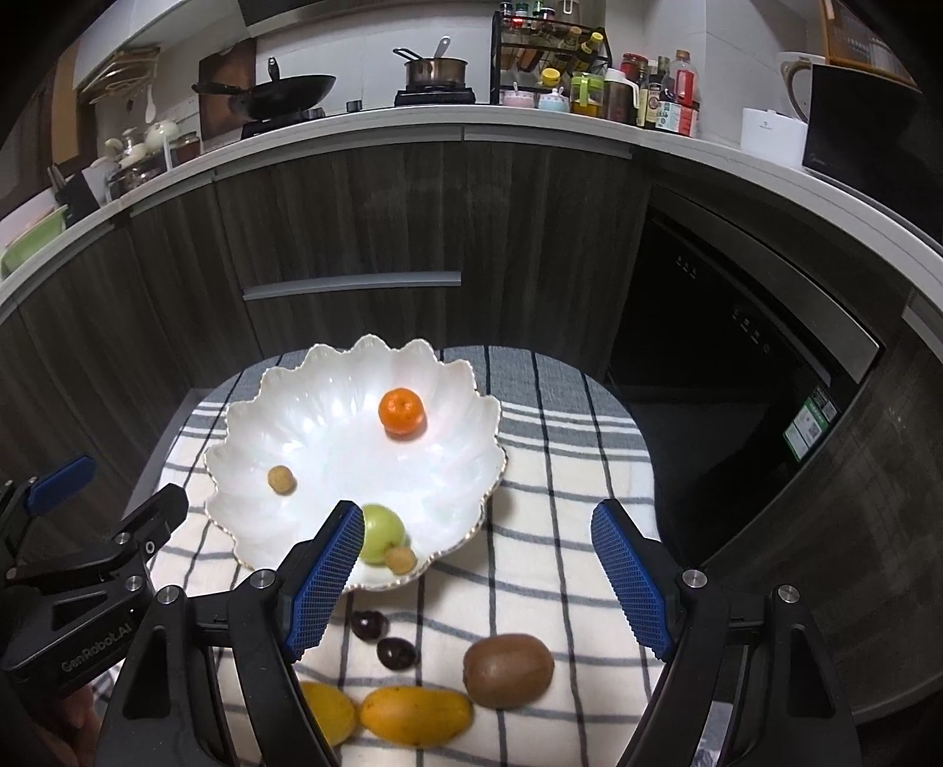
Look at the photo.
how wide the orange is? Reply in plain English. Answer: Measured across, the orange comes to 5 cm.
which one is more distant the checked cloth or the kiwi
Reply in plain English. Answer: Of the checked cloth and the kiwi, the one sitting further away is the checked cloth.
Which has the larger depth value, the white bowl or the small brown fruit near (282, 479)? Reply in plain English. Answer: Of the two, the white bowl and the small brown fruit near (282, 479), the farther is the white bowl.
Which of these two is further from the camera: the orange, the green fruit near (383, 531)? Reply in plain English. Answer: Measured from the camera, the farther of the orange and the green fruit near (383, 531) is the orange.
